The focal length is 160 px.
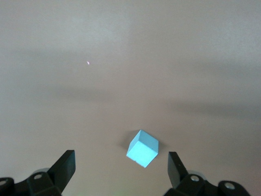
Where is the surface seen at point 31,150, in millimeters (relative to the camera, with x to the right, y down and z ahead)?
(-354, 177, 551)

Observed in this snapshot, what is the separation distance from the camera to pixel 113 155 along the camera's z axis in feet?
1.642

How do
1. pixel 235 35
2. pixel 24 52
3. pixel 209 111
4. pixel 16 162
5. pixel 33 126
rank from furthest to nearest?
1. pixel 16 162
2. pixel 33 126
3. pixel 24 52
4. pixel 209 111
5. pixel 235 35

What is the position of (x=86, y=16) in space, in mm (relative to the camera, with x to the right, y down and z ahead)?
(-110, -202, 380)

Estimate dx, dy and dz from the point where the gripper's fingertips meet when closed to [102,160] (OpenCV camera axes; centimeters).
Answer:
(-8.4, 13.8, 35.0)

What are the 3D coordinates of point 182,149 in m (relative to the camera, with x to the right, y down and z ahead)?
(0.145, 0.142, 0.453)

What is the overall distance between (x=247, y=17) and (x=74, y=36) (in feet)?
1.298

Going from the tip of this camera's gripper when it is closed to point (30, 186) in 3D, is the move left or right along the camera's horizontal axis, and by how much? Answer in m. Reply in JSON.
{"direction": "left", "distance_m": 0.051}

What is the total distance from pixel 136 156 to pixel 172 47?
28.8 centimetres

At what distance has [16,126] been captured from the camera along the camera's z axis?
1.727ft

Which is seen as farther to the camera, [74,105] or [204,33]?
[74,105]

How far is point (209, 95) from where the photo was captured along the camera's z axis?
392 mm

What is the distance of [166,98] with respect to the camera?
413 millimetres

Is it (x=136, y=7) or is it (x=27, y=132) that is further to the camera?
(x=27, y=132)

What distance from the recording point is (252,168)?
0.436m

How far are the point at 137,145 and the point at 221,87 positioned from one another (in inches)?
9.98

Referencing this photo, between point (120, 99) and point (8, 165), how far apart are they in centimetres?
53.1

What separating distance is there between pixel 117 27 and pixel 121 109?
0.211m

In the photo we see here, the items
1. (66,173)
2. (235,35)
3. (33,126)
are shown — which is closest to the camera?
(66,173)

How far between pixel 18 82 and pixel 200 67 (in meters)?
0.514

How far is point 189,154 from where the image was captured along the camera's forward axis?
45.5 centimetres

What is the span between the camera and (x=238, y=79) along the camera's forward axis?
1.213ft

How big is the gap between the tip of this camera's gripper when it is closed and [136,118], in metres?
0.283

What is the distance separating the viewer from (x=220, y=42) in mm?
352

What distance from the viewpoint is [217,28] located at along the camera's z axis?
344 millimetres

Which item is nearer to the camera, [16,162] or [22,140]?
[22,140]

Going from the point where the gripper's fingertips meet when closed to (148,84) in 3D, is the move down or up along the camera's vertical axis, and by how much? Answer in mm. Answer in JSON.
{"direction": "up", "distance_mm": 101}
